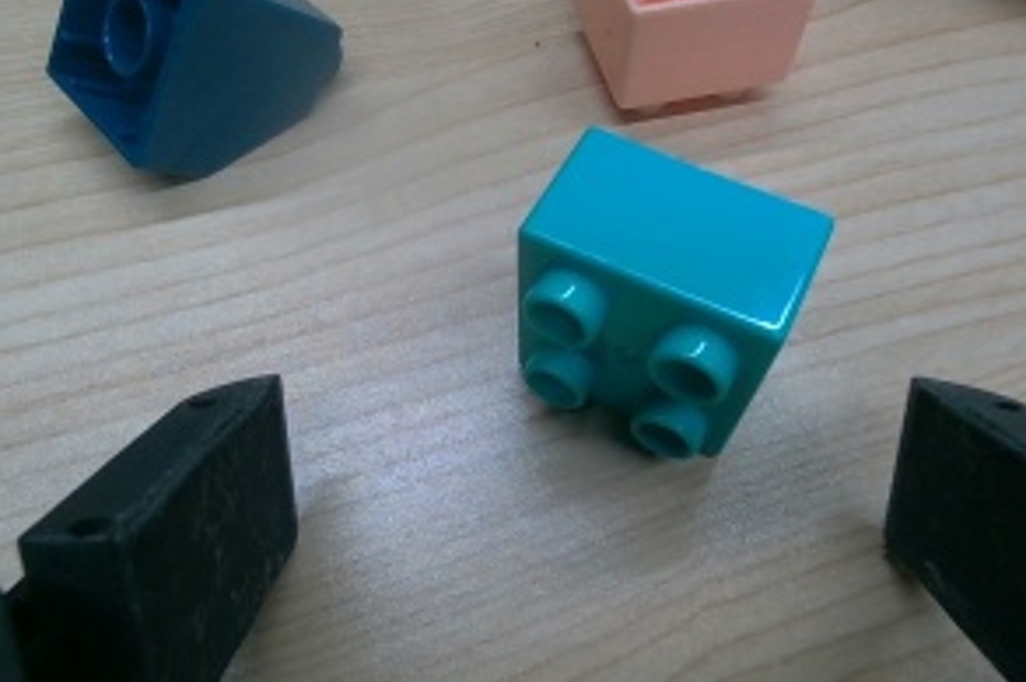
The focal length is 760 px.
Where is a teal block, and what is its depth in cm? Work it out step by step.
Pixel: (670, 257)
Edges: (520, 239), (775, 348)
Apparent span = √((775 - 520)² + (348 - 239)²) = 277 px
True span ≈ 3.1 cm
Depth = focal length × true span / apparent span = 760 × 3.1 / 277 = 8.5 cm
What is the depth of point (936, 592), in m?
0.085
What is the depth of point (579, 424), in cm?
11.0
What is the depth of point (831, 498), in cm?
10.5
